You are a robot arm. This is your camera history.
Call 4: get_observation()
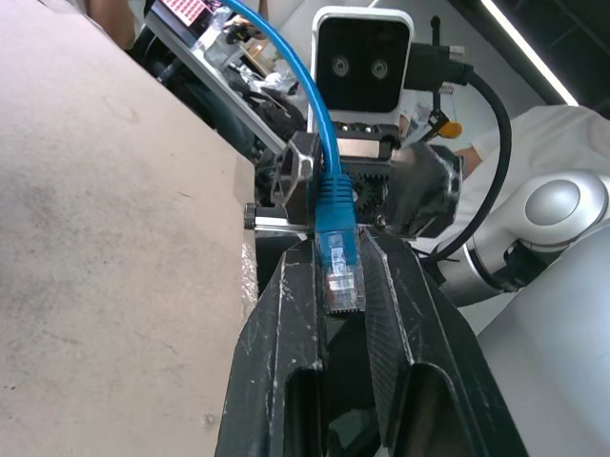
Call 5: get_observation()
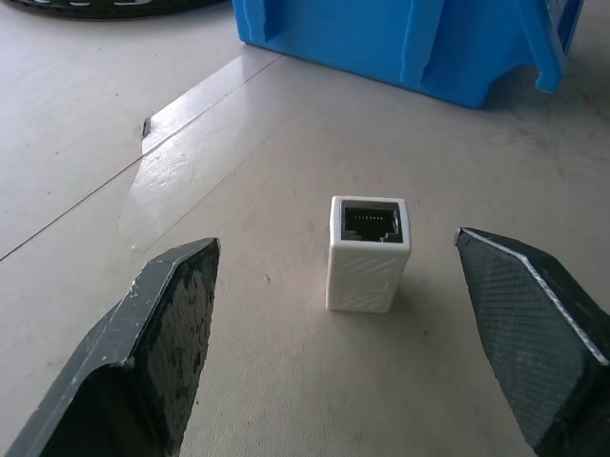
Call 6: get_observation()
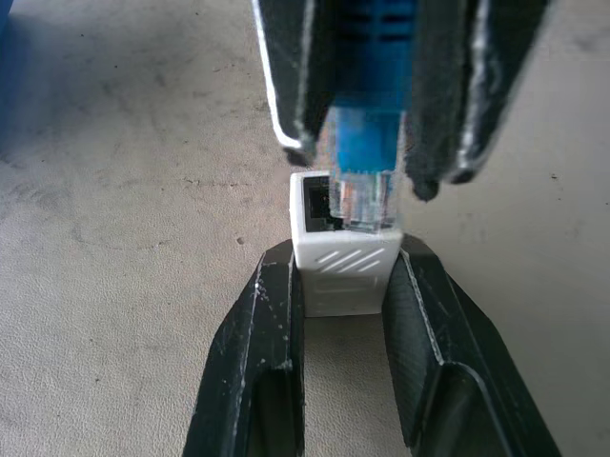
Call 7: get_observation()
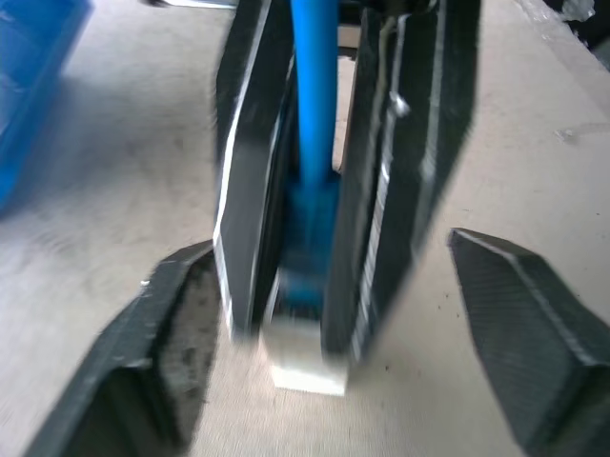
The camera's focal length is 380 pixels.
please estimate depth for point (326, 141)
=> 63 mm
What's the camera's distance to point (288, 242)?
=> 70 mm
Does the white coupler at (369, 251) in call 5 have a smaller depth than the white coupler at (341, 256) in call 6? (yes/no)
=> no
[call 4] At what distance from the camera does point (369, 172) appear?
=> 159 mm
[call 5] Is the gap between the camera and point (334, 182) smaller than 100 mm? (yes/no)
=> no
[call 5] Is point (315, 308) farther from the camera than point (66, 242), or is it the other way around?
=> point (66, 242)
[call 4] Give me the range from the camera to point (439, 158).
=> 119 mm
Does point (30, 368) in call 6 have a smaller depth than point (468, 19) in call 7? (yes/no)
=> no
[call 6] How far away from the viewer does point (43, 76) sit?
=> 143 mm
